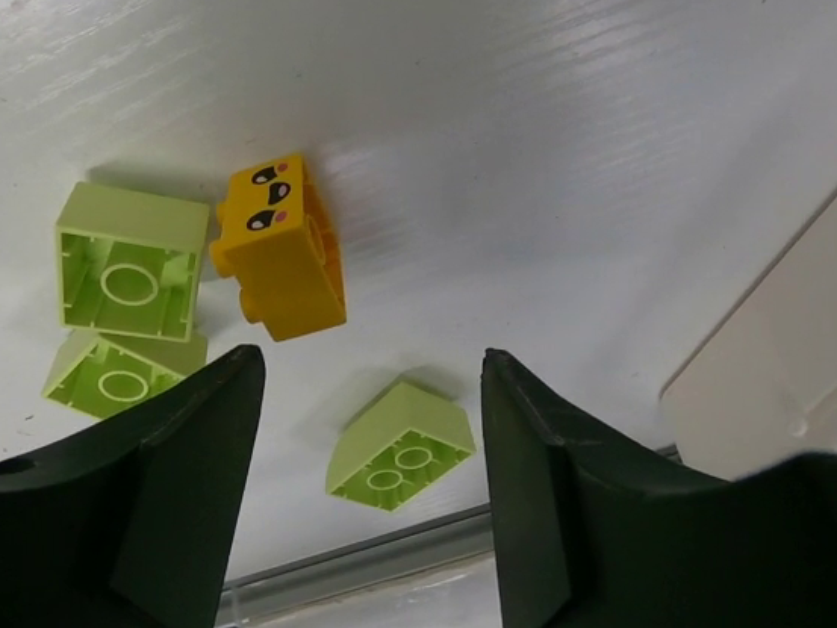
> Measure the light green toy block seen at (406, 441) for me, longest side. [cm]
5.5
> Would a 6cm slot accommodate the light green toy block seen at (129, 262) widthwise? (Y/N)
Y
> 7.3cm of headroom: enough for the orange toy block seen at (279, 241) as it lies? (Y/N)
Y
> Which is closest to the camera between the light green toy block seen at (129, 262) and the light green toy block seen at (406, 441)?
light green toy block seen at (129, 262)
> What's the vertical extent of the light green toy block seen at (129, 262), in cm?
2.3
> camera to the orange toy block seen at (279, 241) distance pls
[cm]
12.8
